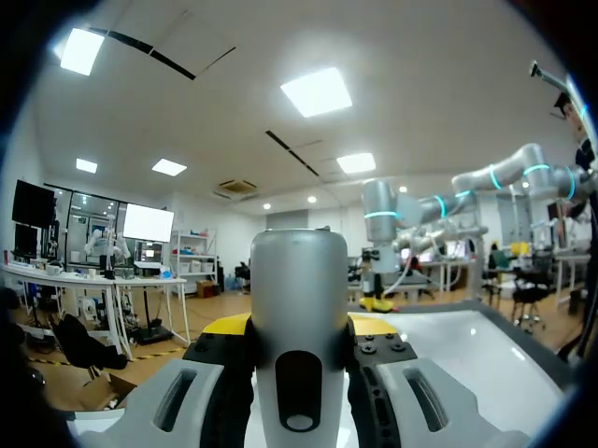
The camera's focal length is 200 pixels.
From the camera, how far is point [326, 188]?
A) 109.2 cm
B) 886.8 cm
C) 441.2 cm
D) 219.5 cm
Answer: C) 441.2 cm
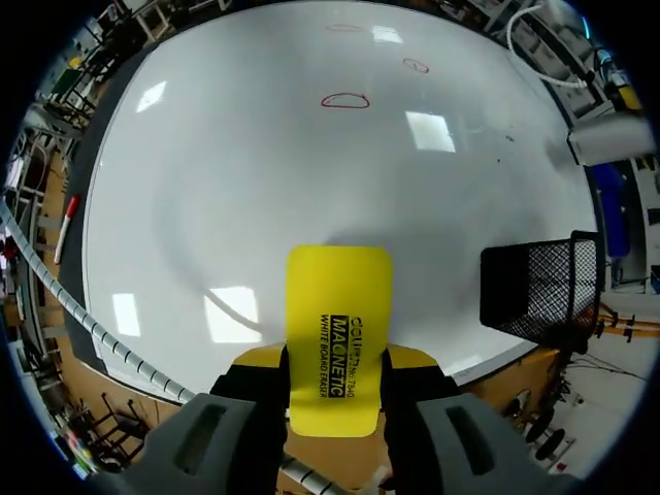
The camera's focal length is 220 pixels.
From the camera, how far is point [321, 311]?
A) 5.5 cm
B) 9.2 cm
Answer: B) 9.2 cm
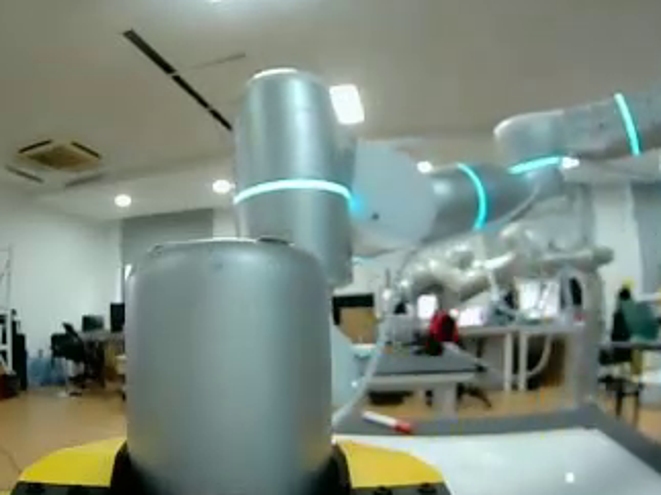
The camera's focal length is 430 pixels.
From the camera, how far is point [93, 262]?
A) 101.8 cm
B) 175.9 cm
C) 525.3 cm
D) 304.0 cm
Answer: C) 525.3 cm
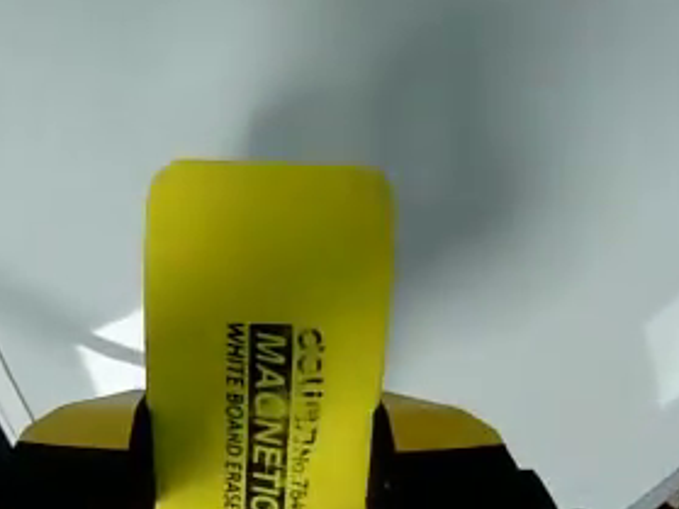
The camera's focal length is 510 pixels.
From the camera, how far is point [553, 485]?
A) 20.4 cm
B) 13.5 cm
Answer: A) 20.4 cm
